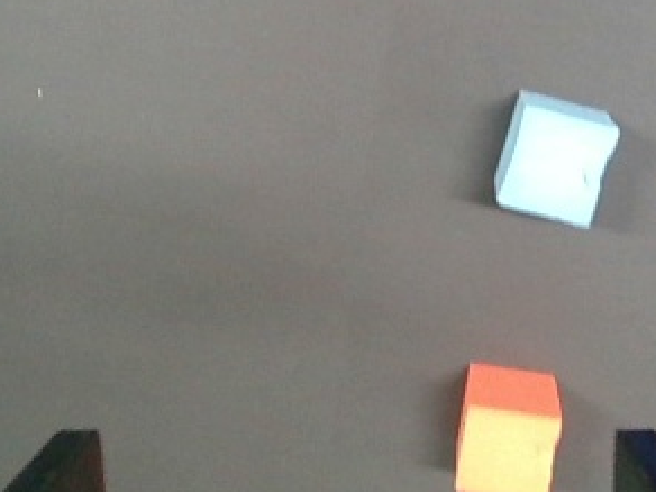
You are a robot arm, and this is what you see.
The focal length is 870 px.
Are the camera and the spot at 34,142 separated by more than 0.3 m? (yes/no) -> Yes.
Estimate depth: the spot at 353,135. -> I'd estimate 0.583 m.
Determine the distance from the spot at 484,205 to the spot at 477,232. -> My estimate is 0.020 m.
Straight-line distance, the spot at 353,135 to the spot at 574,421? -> ~0.256 m
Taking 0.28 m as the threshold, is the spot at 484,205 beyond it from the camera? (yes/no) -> Yes.
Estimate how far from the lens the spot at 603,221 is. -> The camera is 0.573 m from the spot at 603,221.
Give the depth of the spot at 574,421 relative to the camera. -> Estimated at 0.620 m.
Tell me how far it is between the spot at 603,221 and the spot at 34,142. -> Just about 0.396 m.
